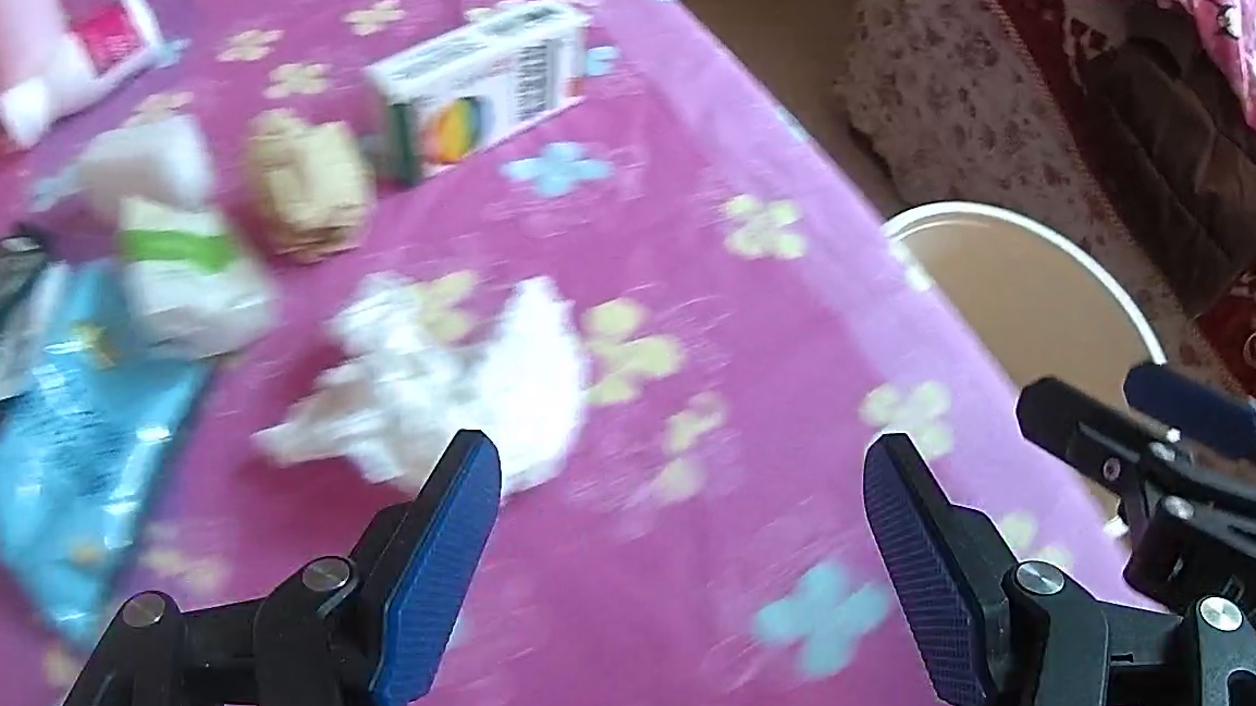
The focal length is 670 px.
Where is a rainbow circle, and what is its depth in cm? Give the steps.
Location: (455, 129)
Opposite edges: (426, 157), (487, 103)
Apparent size = √((487 - 426)² + (157 - 103)²) = 81 px
Real size ≈ 3.5 cm
Distance from the camera = focal length × real size / apparent size = 670 × 3.5 / 81 = 29.0 cm
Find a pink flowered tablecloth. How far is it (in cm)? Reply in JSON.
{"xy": [648, 661], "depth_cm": 17.2}
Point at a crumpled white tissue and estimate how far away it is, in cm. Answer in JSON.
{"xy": [441, 379], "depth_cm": 18.5}
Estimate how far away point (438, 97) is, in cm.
25.5
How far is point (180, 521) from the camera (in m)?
0.16
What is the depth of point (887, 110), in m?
1.00
